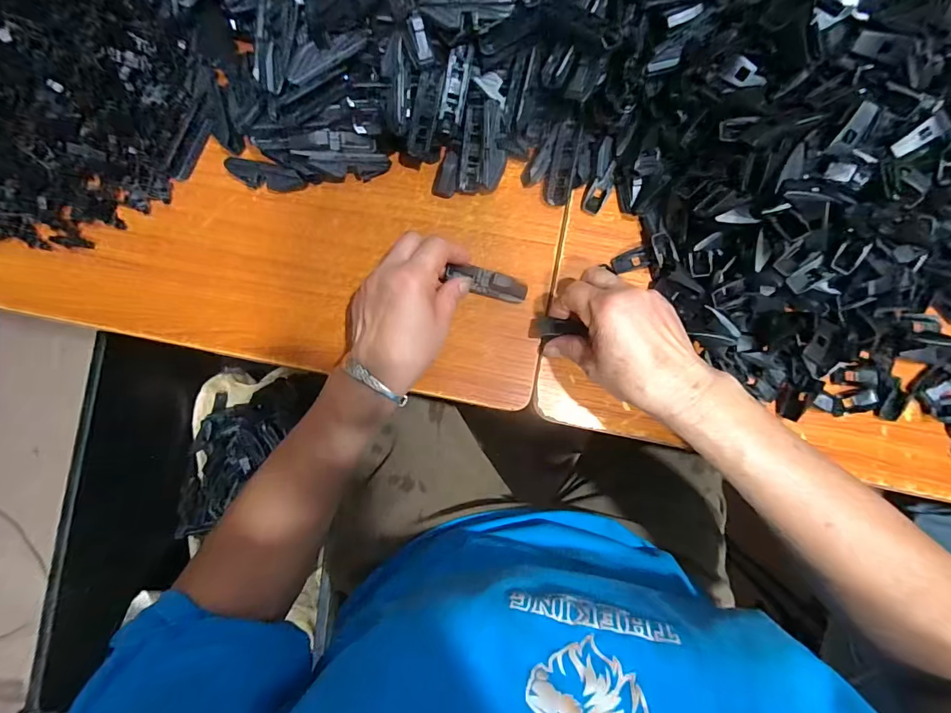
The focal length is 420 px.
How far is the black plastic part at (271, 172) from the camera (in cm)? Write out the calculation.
Edges: (225, 168), (308, 182)
Actual span ≈ 7.8 cm
Span in pixels = √((308 - 225)² + (182 - 168)²) = 84 px
Depth = focal length · actual span / span in pixels = 420 · 7.8 / 84 = 39.0 cm
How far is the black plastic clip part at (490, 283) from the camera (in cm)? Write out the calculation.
Edges: (444, 271), (527, 294)
Actual span ≈ 7.6 cm
Span in pixels = √((527 - 444)² + (294 - 271)²) = 86 px
Depth = focal length · actual span / span in pixels = 420 · 7.6 / 86 = 37.1 cm
